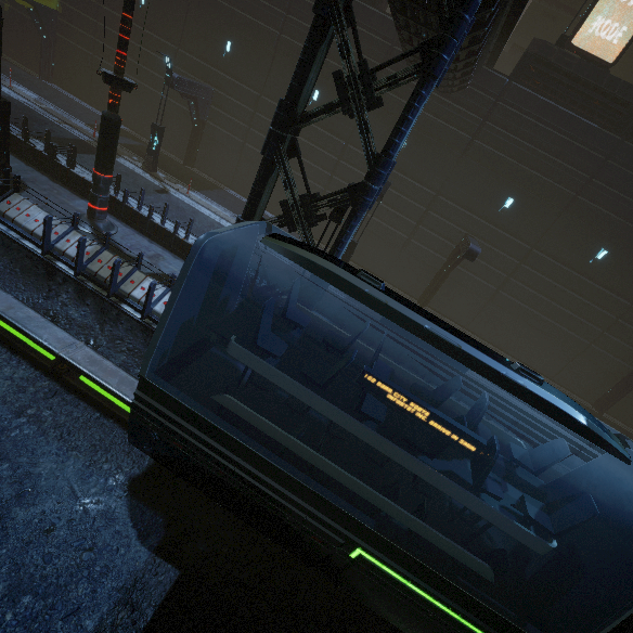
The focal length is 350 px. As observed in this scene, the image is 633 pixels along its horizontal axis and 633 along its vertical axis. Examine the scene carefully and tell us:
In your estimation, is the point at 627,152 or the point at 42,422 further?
the point at 627,152

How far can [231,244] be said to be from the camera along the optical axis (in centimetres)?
601

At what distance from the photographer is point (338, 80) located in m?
7.40

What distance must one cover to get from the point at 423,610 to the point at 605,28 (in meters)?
35.0

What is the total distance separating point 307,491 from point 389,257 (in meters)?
17.9

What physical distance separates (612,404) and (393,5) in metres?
22.8

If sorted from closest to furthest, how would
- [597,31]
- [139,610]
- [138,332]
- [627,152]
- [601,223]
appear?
1. [139,610]
2. [138,332]
3. [627,152]
4. [601,223]
5. [597,31]

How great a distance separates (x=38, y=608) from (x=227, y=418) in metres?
3.93

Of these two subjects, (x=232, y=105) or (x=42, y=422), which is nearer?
(x=42, y=422)

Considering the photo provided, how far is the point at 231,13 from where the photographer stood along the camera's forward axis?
19.2 m

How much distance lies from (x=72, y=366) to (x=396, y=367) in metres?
7.57

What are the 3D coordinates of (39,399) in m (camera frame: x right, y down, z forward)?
(-6.38, 1.90, 8.08)

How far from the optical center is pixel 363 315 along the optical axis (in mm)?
16716

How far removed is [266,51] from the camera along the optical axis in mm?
19583

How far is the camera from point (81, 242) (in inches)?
378

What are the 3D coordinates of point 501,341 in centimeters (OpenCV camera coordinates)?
(1150, 158, 2152)

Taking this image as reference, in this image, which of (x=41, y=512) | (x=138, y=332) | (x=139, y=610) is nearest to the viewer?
(x=139, y=610)

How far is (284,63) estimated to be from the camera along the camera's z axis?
1952 centimetres

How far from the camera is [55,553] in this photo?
20.2 feet

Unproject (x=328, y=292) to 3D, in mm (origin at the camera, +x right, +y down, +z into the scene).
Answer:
(613, -1214, 17118)

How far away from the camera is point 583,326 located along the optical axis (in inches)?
770

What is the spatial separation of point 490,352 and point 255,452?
407 centimetres
